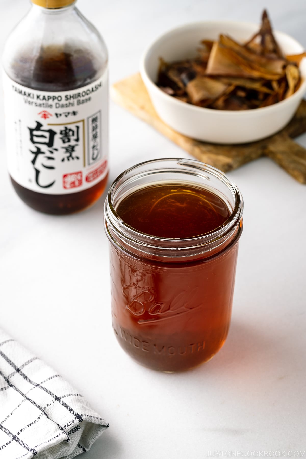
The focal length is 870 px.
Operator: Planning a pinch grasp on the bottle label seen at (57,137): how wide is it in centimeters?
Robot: 8 cm
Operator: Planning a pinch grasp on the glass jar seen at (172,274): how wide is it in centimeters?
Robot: 8 cm
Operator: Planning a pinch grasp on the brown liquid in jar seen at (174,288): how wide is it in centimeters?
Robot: 8 cm
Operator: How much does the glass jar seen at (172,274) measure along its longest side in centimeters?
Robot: 13 cm
